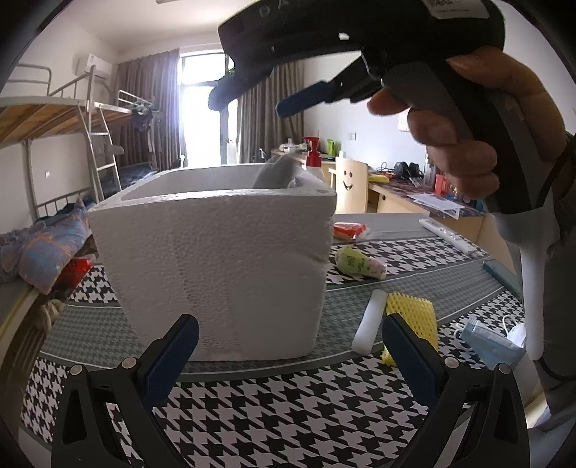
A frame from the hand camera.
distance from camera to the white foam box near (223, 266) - 141 mm
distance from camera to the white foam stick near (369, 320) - 239 mm
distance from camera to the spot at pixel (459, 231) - 771 mm
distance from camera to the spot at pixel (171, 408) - 138 mm
